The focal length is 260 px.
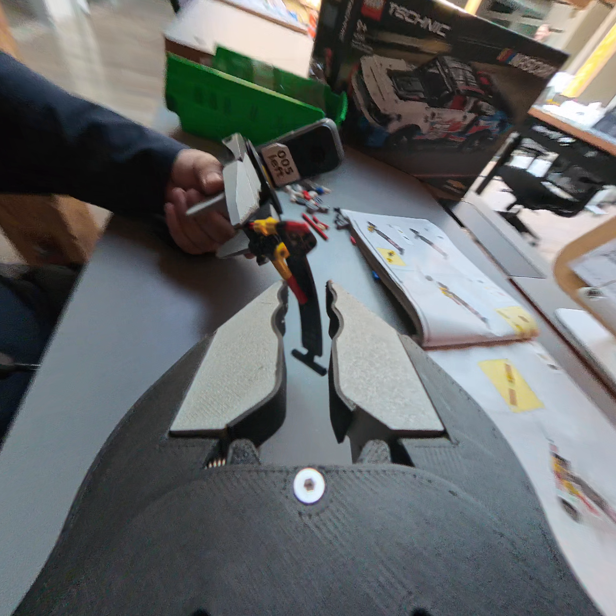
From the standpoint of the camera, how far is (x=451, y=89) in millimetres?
520

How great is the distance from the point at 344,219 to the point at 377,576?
1.406 feet

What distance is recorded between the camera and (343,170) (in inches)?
21.89

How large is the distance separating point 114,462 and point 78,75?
11.339 ft

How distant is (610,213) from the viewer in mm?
3803

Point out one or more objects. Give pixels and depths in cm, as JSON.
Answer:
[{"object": "tabletop", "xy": [150, 300], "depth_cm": 24.2}]

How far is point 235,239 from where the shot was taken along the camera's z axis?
0.751 ft

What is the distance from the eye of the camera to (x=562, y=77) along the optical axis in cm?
369.6

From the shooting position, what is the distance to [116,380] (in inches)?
7.58

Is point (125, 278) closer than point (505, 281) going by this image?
Yes

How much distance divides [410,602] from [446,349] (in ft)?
0.956

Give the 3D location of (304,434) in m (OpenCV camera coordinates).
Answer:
(-0.003, 0.098, 0.202)

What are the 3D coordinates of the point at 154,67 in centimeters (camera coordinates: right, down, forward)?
(-161.4, -253.6, 272.2)

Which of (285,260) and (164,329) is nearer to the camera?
(285,260)

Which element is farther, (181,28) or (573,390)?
(181,28)

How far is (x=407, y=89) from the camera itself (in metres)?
0.545

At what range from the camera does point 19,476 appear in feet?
0.488

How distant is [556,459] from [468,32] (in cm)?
67.3
